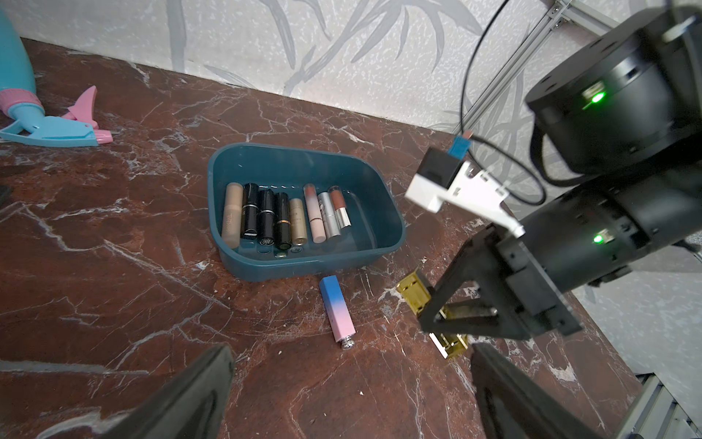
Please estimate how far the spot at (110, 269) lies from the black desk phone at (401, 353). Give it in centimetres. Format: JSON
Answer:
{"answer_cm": null}
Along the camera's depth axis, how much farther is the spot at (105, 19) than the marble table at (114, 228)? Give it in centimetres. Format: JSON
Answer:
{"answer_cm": 12.3}
